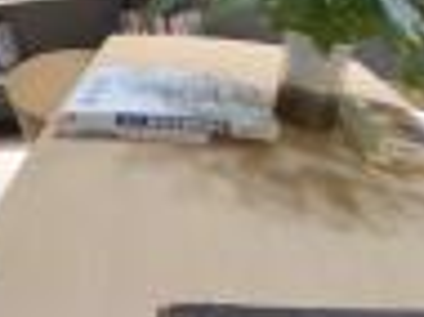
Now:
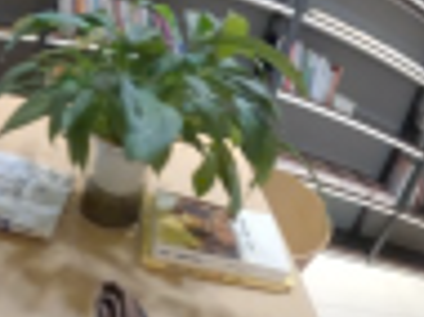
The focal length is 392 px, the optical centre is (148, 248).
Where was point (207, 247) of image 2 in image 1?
[419, 141]
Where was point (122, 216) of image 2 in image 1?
[323, 119]
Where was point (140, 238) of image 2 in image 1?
[351, 139]
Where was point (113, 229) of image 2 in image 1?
[320, 133]
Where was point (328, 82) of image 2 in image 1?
hidden
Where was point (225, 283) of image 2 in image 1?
out of view
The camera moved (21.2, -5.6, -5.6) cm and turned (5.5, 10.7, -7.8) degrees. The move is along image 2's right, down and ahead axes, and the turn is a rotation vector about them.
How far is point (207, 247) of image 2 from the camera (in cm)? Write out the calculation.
In image 1: (419, 141)
Lens distortion: too large to triangulate
Depth by eye ≈ 54.5 cm
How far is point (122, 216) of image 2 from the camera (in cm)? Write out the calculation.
In image 1: (323, 119)
Lens distortion: too large to triangulate
Depth by eye ≈ 58.9 cm
